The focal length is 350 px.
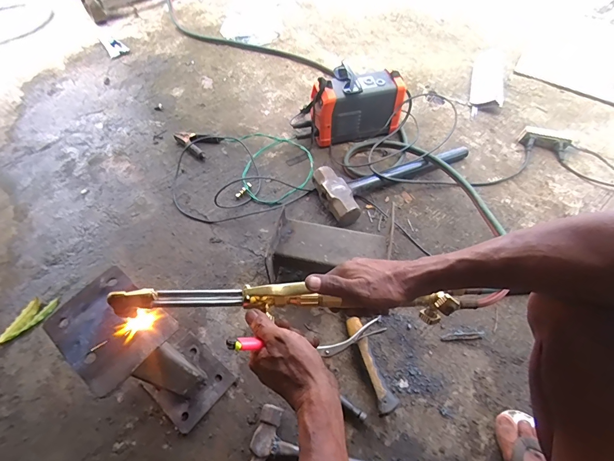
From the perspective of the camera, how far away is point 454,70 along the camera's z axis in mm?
1259

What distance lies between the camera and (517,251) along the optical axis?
1.149 feet

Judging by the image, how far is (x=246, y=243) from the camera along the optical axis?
0.855 meters

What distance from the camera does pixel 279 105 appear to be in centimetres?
113.3

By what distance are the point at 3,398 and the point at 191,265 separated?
1.356 ft

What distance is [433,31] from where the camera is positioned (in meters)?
1.416

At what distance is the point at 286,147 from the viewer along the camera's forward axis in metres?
1.023

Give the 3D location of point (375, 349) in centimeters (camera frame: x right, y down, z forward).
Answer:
(13.4, 23.3, 69.2)

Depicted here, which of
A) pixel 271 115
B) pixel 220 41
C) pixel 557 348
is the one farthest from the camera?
pixel 220 41

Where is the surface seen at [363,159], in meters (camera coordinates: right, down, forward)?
(0.156, -0.196, 0.986)

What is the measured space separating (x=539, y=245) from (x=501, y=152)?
761mm

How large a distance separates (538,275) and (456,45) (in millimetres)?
1335

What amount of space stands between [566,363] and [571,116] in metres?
1.088

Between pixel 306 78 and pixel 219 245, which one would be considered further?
pixel 306 78

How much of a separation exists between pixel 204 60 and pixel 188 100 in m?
0.227

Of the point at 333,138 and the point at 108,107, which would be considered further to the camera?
the point at 108,107

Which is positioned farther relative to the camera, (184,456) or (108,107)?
(108,107)

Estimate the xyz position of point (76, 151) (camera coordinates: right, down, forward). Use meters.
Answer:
(-0.677, -0.232, 1.043)

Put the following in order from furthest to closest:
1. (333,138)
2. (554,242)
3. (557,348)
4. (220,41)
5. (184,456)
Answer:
(220,41), (333,138), (184,456), (557,348), (554,242)

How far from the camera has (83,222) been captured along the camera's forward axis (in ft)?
2.958

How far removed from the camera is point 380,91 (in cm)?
92.0

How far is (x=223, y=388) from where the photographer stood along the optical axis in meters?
0.664

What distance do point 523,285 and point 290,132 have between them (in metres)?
0.818
